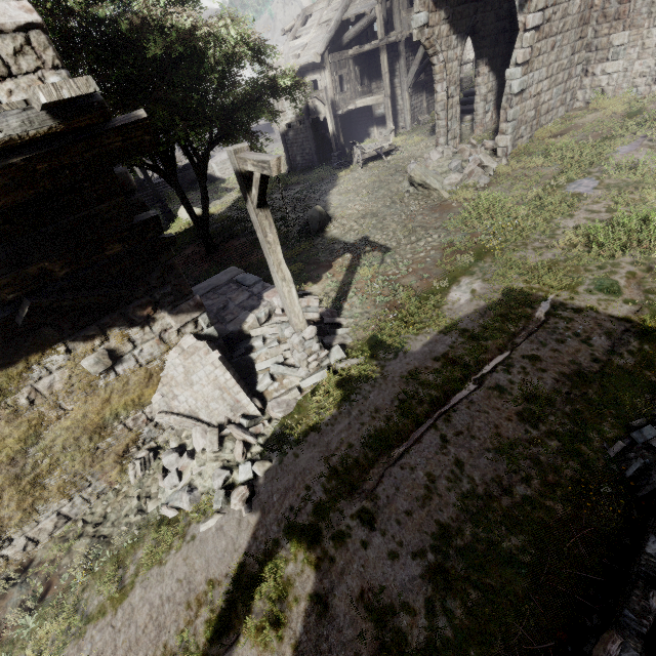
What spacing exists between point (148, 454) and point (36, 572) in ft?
8.33

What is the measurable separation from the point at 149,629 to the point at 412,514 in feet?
13.5

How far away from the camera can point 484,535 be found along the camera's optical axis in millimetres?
4402

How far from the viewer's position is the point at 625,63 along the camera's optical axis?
12.8m

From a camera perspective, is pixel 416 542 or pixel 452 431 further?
pixel 452 431

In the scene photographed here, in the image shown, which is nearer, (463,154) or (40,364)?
(40,364)

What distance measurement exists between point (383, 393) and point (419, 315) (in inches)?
91.1

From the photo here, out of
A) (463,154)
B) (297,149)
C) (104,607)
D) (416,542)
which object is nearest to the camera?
(416,542)

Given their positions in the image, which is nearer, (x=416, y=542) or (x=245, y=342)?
(x=416, y=542)

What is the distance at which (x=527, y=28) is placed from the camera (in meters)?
10.8

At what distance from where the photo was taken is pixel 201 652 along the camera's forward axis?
14.2ft

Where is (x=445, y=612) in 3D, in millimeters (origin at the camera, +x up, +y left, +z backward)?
(-3445, -1421, -3973)

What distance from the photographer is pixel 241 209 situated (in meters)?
20.6

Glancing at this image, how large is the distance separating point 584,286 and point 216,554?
28.7 ft

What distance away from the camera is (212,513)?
570 centimetres

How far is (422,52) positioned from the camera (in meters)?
20.6

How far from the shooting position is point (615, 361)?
5.64 metres

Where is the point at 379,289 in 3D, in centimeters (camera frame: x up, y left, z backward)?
(109, -146, -928)

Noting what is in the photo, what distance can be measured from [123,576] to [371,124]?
28.6 meters

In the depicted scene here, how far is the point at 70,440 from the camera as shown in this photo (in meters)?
6.09

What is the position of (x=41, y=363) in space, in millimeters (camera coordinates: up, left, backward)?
(-585, 4736, -5422)

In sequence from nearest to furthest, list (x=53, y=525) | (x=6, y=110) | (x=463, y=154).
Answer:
1. (x=6, y=110)
2. (x=53, y=525)
3. (x=463, y=154)

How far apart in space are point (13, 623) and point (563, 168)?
1756cm
